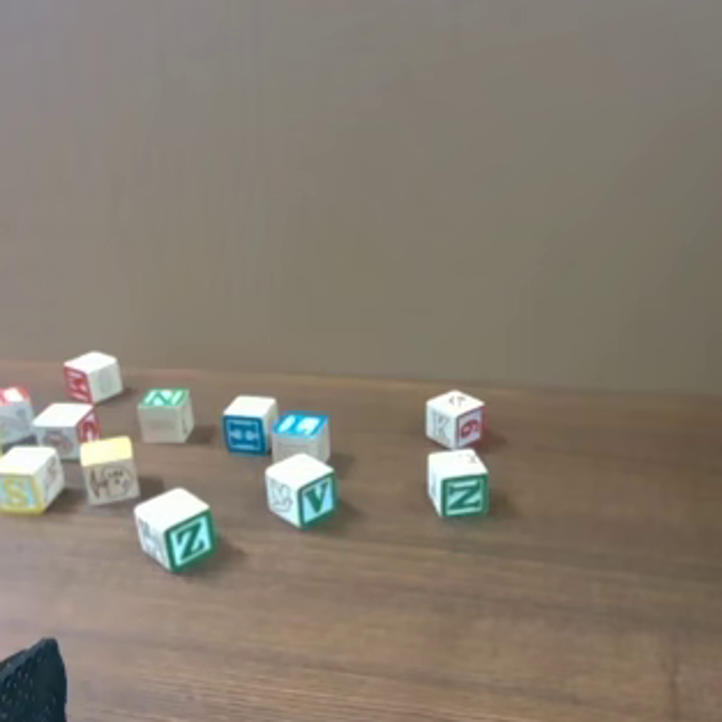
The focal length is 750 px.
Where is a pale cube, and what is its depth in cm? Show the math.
Position in the image: (174, 517)
Edge pixels: (141, 545), (211, 514)
Apparent size = sqrt((211 - 141)^2 + (545 - 514)^2) = 77 px
Actual size ≈ 4.2 cm
Distance from the camera = focal length * actual size / apparent size = 750 * 4.2 / 77 = 40.9 cm
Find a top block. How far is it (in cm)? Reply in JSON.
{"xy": [93, 372], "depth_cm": 59.3}
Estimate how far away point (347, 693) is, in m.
0.335
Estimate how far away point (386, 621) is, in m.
0.377
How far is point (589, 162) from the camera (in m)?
0.551
